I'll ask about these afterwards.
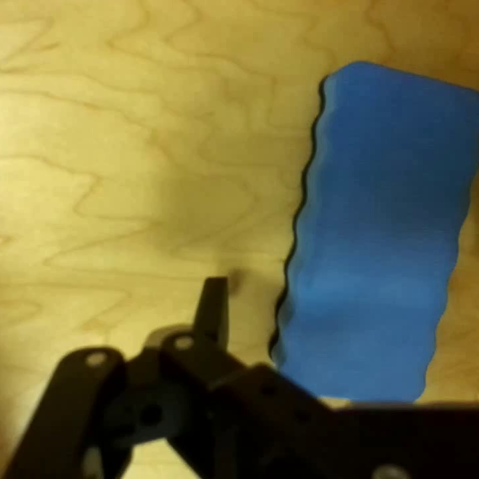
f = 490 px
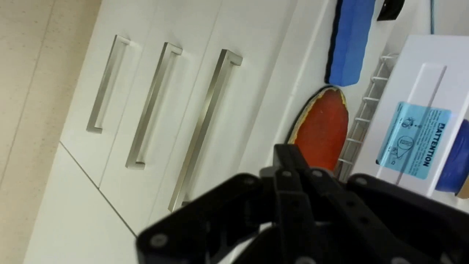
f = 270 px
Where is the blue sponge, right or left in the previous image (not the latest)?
right

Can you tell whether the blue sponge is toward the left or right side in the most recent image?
right

